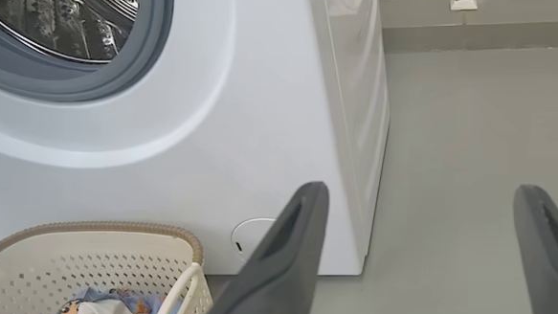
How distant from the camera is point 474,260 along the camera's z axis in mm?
616

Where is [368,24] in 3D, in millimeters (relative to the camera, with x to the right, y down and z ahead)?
(129, -195, 687)

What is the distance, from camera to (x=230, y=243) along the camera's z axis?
2.093 ft

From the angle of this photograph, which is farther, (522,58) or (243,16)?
(522,58)

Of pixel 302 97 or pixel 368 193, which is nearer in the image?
pixel 302 97

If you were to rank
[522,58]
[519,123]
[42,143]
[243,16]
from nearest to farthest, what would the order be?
[243,16], [42,143], [519,123], [522,58]

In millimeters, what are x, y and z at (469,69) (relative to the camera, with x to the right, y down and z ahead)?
(437, -203, 1042)

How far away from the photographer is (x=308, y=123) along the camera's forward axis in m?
0.49

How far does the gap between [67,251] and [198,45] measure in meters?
0.35

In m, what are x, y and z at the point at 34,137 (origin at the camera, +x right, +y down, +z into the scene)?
(-0.270, -0.025, 0.626)

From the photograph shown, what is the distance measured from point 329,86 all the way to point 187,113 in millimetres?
161

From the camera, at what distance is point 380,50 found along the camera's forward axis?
805mm

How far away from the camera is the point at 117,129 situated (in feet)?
1.93

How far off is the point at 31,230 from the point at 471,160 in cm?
63.2

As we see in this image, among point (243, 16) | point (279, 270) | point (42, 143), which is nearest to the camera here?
point (279, 270)

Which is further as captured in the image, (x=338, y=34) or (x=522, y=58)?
(x=522, y=58)

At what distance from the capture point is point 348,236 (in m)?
0.58

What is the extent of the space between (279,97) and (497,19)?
83.9 cm

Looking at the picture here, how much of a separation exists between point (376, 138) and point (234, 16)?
1.217 feet

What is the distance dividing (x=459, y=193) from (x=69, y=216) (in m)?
0.54

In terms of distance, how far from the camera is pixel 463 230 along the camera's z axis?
66.3 cm

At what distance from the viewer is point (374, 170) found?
0.72 metres

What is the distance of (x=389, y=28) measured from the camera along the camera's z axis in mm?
1150
